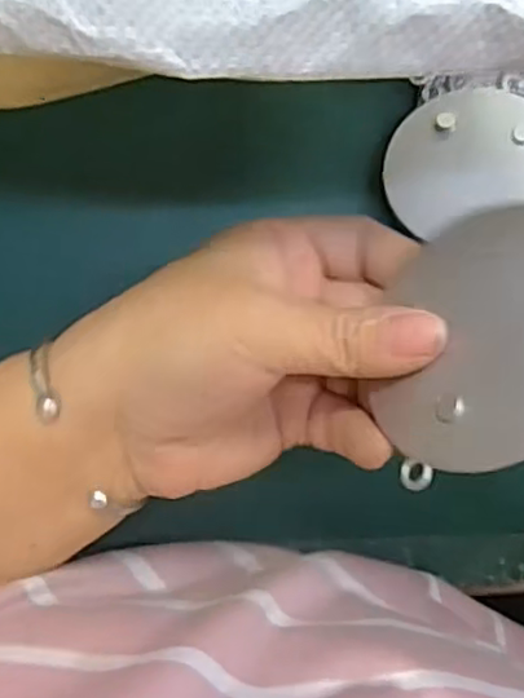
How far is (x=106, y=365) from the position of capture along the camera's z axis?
8.61 inches

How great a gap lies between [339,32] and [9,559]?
0.567ft

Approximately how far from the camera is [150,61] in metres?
0.178

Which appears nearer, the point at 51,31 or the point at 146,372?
the point at 51,31

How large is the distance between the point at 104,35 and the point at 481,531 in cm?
25.5

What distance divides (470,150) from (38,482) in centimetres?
21.6

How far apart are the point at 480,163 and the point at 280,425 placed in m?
0.150

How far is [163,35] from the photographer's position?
0.175 metres

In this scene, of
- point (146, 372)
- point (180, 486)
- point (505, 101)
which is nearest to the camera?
point (146, 372)

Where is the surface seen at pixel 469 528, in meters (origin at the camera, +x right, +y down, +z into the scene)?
(0.088, 0.075, 0.338)

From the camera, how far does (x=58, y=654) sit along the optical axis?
0.222 meters

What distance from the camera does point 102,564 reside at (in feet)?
0.883

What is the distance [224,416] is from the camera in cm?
22.5

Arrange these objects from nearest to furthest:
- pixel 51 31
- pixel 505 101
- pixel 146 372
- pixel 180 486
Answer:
pixel 51 31, pixel 146 372, pixel 180 486, pixel 505 101

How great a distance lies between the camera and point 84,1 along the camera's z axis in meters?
0.168

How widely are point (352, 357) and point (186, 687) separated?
99 mm

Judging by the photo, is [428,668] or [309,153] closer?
[428,668]

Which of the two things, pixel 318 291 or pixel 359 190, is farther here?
pixel 359 190

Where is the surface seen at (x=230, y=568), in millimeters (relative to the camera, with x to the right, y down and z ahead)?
(-11, 79, 294)

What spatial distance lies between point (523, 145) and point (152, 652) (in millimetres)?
238

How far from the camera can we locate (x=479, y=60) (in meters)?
0.196

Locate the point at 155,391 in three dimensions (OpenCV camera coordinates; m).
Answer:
(-0.028, 0.011, 0.216)

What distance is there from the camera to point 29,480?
225mm
